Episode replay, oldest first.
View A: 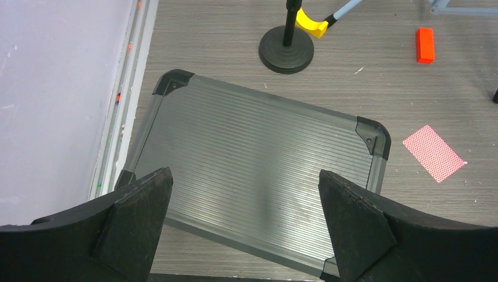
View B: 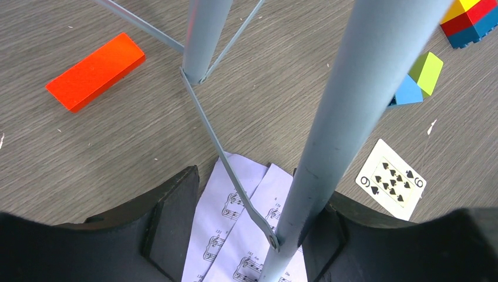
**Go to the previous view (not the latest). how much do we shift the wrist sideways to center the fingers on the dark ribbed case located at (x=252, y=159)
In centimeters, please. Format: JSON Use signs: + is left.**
{"left_cm": -0.8}

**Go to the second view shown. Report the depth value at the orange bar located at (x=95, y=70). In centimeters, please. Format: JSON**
{"value_cm": 20.4}

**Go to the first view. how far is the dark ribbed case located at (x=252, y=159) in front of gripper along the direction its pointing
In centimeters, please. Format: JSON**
{"value_cm": 11.1}

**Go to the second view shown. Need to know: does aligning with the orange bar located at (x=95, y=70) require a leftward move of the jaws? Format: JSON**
{"value": true}

